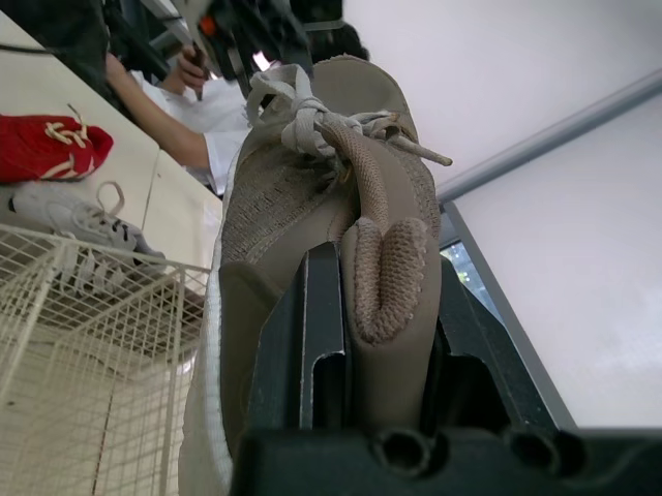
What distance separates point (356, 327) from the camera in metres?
0.063

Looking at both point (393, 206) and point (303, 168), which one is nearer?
point (393, 206)

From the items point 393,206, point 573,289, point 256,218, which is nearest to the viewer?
point 393,206

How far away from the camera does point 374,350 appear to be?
61 mm

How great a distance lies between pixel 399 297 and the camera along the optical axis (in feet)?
0.209

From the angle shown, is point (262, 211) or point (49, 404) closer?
point (262, 211)

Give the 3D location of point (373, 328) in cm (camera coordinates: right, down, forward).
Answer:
(0.6, 1.2, 6.2)

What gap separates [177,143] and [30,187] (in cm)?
54.3

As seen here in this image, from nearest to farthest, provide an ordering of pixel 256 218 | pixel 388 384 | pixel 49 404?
pixel 388 384 → pixel 256 218 → pixel 49 404

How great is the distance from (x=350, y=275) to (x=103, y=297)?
37.0cm

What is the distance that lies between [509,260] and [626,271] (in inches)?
8.25

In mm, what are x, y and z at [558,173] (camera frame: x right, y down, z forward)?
(499, -169, 887)

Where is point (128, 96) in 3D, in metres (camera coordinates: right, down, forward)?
(-0.422, -0.318, 0.837)

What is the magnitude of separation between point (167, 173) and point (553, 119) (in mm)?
847

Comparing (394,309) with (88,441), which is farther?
(88,441)

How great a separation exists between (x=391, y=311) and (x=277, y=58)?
0.633ft

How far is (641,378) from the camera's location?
0.691 meters

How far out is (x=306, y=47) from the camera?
0.217 meters

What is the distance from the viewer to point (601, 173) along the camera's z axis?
84.1 centimetres

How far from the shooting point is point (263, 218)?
0.124 metres

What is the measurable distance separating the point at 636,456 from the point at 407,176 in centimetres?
6.8

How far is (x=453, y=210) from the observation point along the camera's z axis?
1.002m

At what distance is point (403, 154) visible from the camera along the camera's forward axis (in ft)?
0.382
